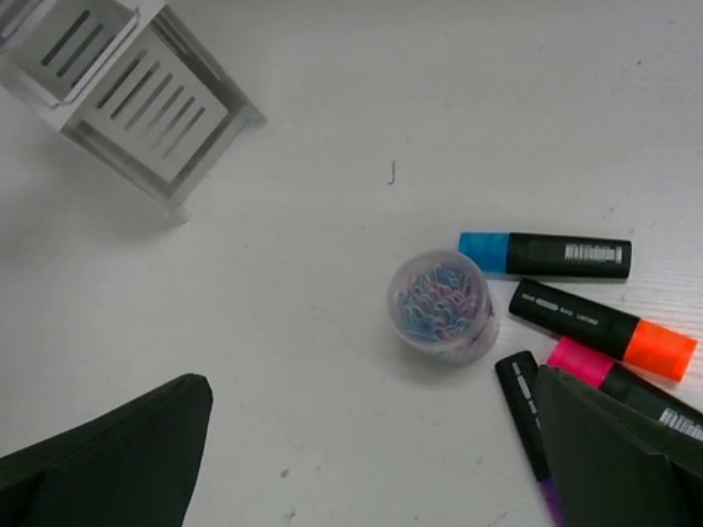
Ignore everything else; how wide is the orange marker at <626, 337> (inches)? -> 1.0
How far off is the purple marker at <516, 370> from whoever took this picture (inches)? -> 13.4
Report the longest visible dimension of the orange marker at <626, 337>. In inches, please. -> 4.1
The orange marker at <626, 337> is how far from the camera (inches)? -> 12.8
